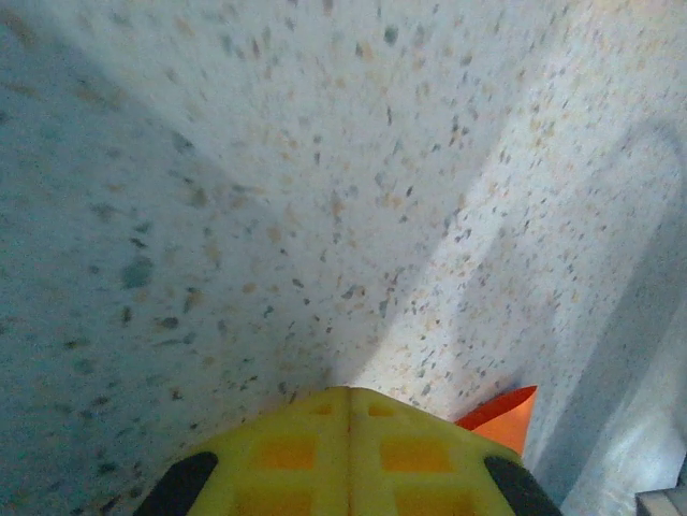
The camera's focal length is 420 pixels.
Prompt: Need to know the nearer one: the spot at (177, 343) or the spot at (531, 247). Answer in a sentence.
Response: When the spot at (177, 343) and the spot at (531, 247) are compared by distance to the camera, the closer is the spot at (177, 343).

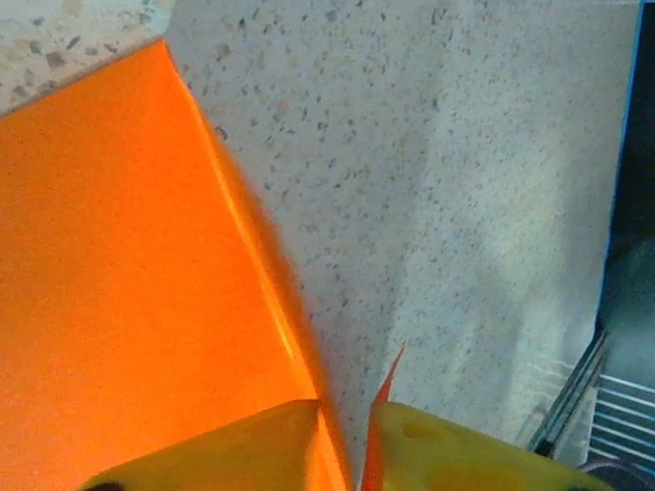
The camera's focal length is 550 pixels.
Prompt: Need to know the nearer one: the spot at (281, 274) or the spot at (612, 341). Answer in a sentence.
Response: When the spot at (281, 274) and the spot at (612, 341) are compared by distance to the camera, the closer is the spot at (281, 274).

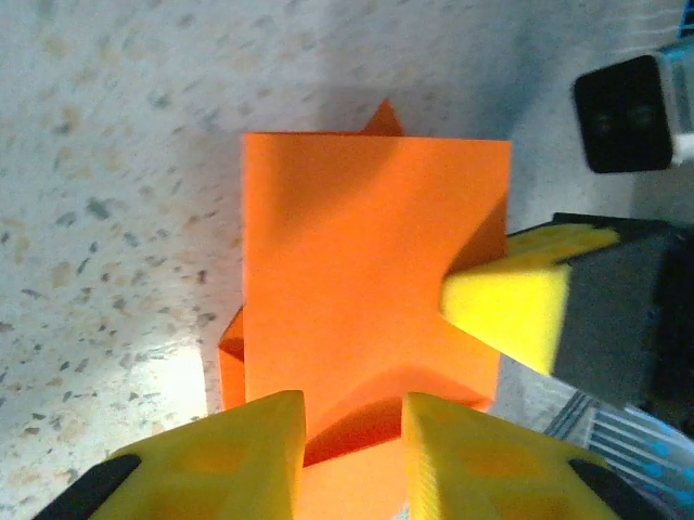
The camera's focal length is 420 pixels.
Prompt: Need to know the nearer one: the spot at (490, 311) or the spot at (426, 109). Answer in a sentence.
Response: When the spot at (490, 311) and the spot at (426, 109) are compared by distance to the camera, the closer is the spot at (490, 311).

